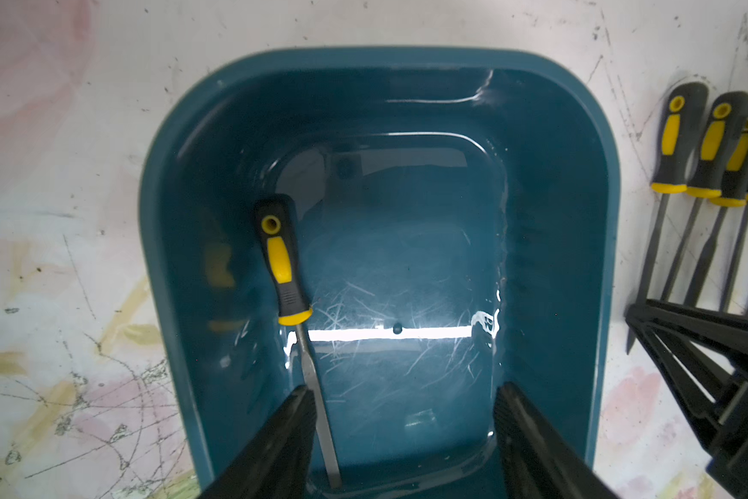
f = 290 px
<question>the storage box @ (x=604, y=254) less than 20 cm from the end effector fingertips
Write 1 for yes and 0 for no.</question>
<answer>1</answer>
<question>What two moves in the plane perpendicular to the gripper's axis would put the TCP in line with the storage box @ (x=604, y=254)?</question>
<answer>8.1 cm right, then 2.9 cm up</answer>
